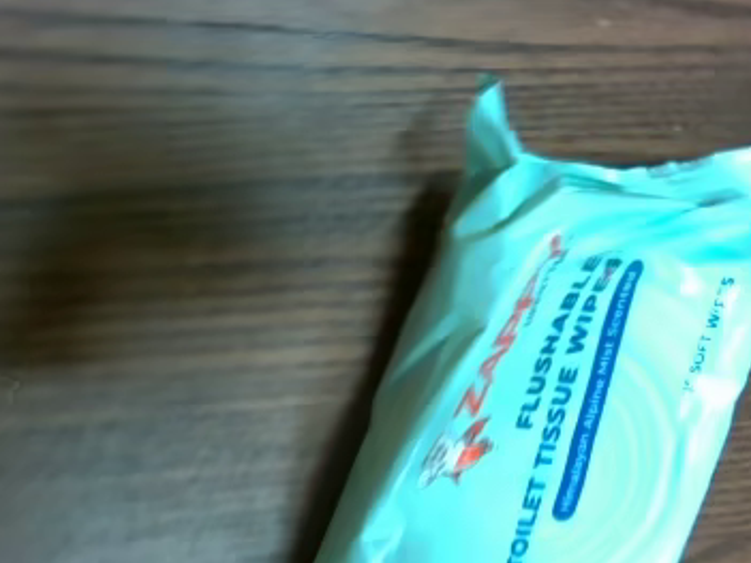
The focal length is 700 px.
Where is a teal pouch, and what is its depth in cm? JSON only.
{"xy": [568, 371], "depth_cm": 12.1}
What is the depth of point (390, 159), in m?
0.131
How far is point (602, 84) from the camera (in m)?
0.135
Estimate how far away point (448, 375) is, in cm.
12.1
